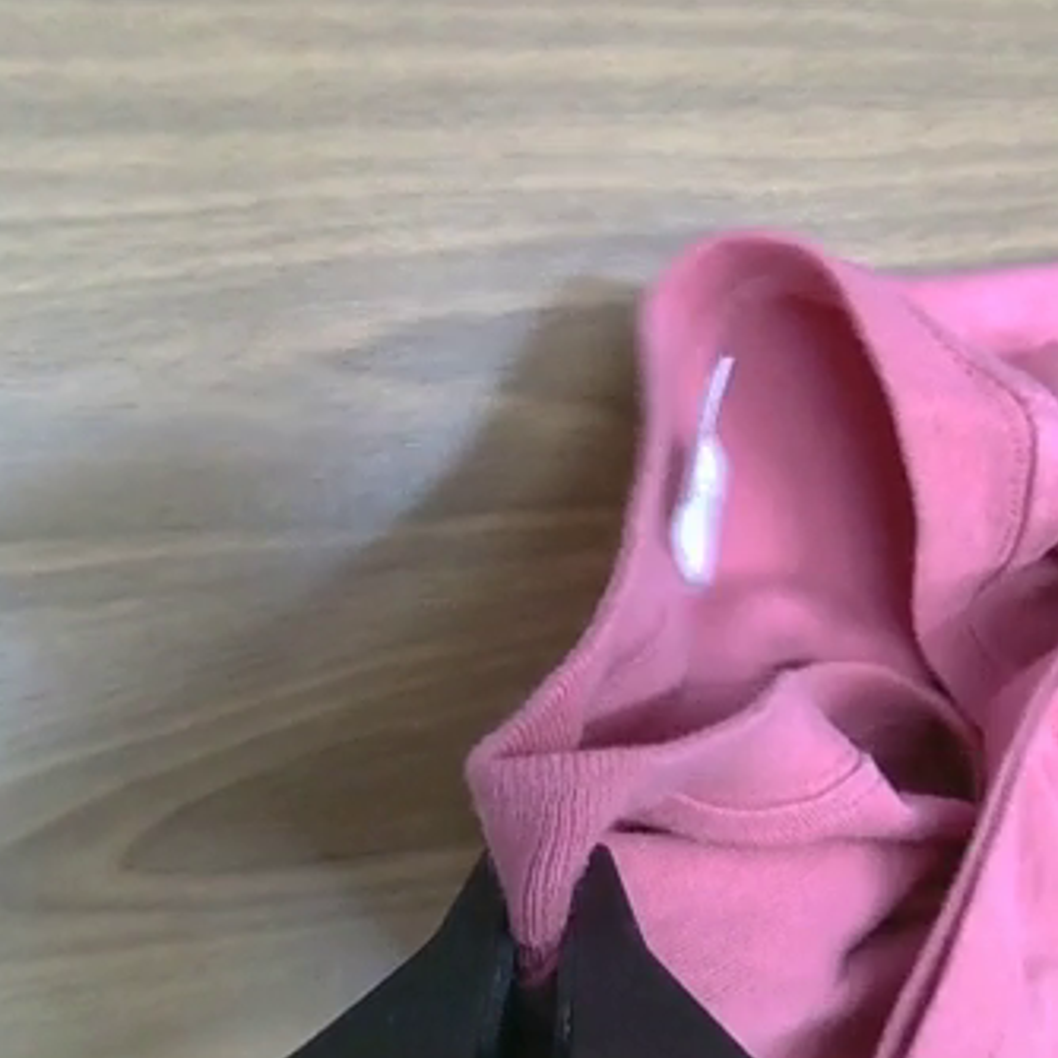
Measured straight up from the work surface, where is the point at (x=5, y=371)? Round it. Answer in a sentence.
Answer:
Measured up from the work surface, the point at (x=5, y=371) is at 0 cm.
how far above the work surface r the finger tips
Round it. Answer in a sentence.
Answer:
The fingertips are 7 cm off the work surface.
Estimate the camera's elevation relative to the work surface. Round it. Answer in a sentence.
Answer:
The lens's height over the work surface is 21 cm.
